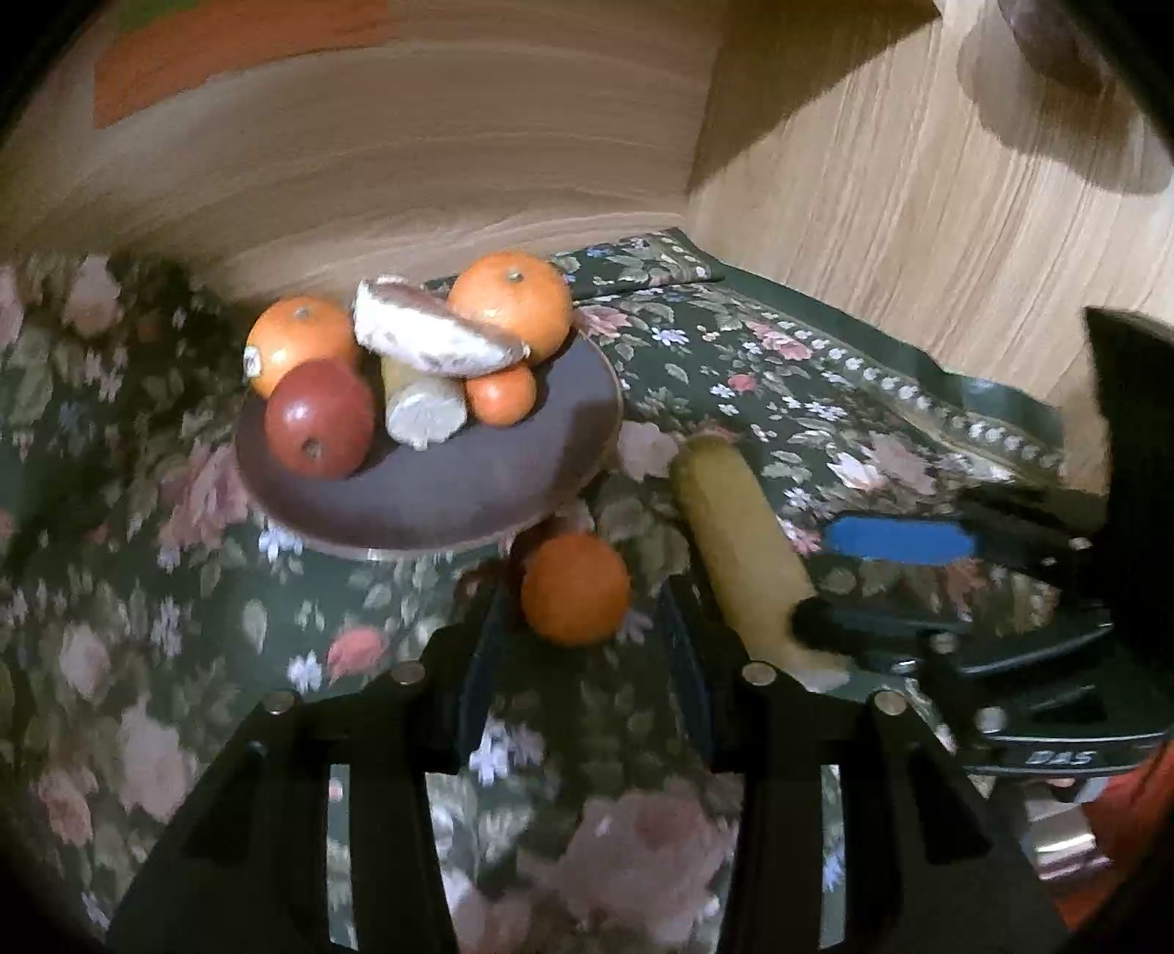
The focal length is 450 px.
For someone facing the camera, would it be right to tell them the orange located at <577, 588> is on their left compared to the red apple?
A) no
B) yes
B) yes
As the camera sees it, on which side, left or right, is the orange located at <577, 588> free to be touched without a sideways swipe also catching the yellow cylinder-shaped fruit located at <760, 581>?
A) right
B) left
B) left
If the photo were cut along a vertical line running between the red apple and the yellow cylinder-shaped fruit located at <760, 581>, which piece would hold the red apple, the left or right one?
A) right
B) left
B) left
